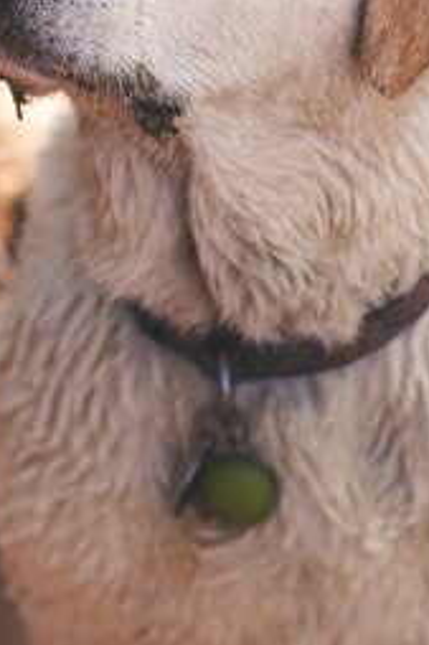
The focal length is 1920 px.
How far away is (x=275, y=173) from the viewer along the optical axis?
1906mm

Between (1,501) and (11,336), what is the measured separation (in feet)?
0.60

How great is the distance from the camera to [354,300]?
197 cm

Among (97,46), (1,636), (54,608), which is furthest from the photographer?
(1,636)

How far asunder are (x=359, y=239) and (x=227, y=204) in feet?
0.45

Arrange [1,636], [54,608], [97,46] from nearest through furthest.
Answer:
[97,46]
[54,608]
[1,636]

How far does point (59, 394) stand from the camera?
2.07 meters

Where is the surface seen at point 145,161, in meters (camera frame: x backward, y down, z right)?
(-1.96, -0.16, -0.07)

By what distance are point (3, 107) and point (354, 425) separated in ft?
5.64

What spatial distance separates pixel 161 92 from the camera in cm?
183

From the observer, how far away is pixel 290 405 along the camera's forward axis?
2.02m

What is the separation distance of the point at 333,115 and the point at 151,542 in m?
0.49

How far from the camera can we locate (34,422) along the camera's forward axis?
2083 mm

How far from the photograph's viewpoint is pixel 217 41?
181cm

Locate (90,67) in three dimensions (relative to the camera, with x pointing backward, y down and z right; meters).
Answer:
(-1.79, -0.24, -0.12)

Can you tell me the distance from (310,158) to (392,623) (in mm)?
510

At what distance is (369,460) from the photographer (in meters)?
2.03

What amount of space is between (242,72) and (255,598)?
0.56 m

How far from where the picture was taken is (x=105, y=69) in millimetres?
1797

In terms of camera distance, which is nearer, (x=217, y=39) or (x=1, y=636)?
(x=217, y=39)

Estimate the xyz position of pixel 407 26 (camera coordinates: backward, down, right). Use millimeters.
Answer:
(-1787, -274, 179)

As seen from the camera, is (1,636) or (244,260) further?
(1,636)
